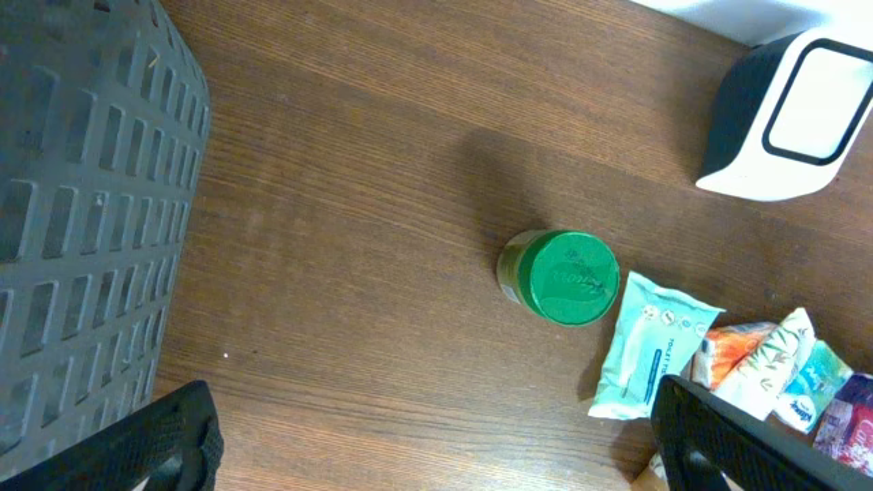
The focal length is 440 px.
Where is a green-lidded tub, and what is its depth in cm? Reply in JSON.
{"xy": [555, 263], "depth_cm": 29.7}
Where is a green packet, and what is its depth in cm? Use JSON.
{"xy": [664, 319], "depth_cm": 37.5}
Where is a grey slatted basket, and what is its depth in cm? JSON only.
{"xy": [104, 93], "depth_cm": 17.7}
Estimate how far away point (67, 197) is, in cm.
16.7
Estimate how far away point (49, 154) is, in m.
0.152
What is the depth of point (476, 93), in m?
0.377
